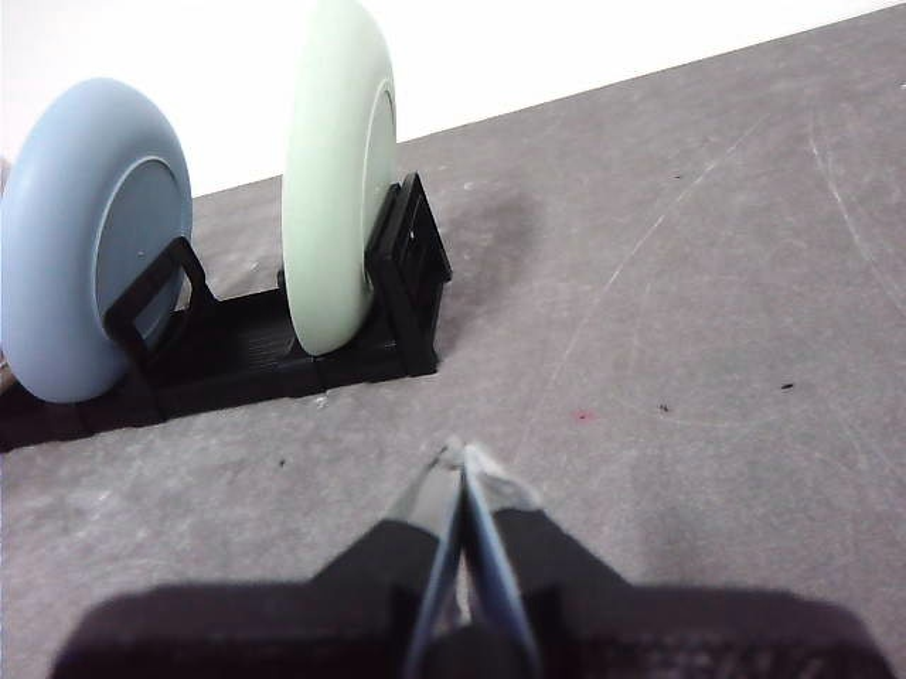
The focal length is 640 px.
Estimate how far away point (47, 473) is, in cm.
39.1
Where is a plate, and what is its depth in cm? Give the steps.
Location: (99, 197)
Opposite edges: (18, 378), (147, 100)
Span in pixels = sqrt((147 - 18)^2 + (378 - 100)^2) = 306 px
Real span ≈ 17.5 cm
Distance from the camera = focal length * real span / span in pixels = 640 * 17.5 / 306 = 36.6 cm
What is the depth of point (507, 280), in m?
0.42
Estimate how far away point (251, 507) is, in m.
0.32
